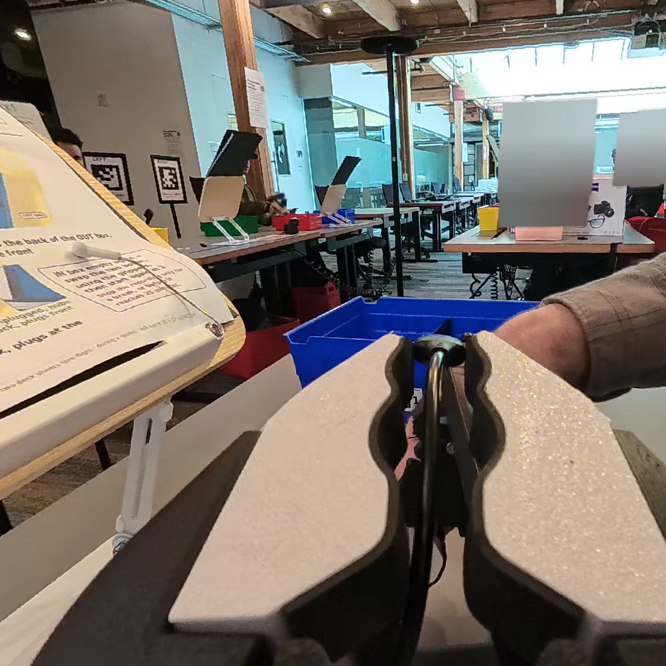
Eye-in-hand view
Camera-to-surface at (392, 58) range? [mm] Answer in JSON. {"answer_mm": 3659}
Camera-to-surface at (320, 553) range? [mm] Answer in JSON. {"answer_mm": 70}
Camera-to-surface at (496, 532) range? [mm] Answer in JSON. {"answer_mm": 68}
